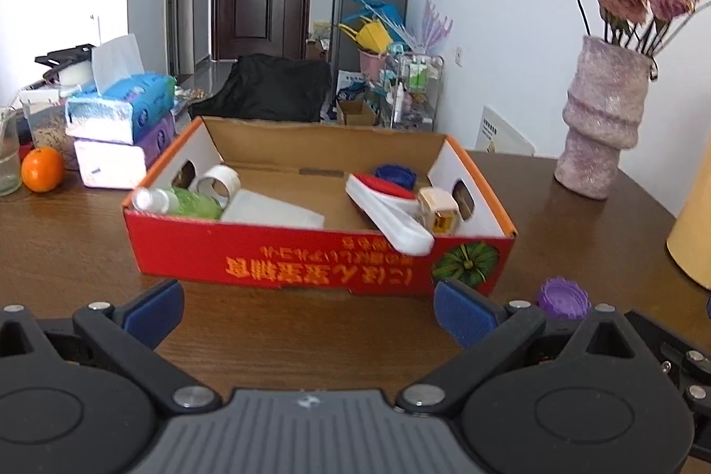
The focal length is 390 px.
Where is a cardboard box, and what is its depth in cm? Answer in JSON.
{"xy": [352, 112], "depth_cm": 235.5}
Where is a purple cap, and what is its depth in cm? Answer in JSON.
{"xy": [562, 298], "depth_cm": 29.3}
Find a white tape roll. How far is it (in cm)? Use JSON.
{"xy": [223, 174], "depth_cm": 41.4}
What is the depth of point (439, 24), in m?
2.00
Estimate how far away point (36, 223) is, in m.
0.38
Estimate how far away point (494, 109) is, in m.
1.38
